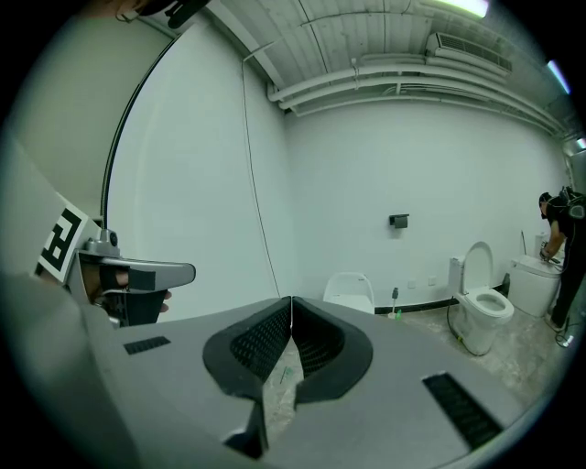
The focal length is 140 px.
depth from camera for the spot at (396, 155)
Roughly is fine. Answer: 115cm.
What's the camera's distance to the spot at (416, 267)? Roughly is fine. Answer: 114cm.
Measured from the camera, is the spot at (315, 175) farther than the spot at (335, 296)? Yes or no? Answer: Yes.
Of the spot at (217, 173) and the spot at (341, 216), which one is farther from the camera? Answer: The spot at (341, 216).
Give me the depth of the spot at (218, 139). Roughly is fine. Answer: 64cm.
Measure how far the spot at (341, 216) and the spot at (315, 175) are from each other. Roughly is fine. Answer: 56cm.
Based on this photo, what's the distance between the spot at (335, 296) and the spot at (217, 173)? Roughly is fine. Answer: 122cm.
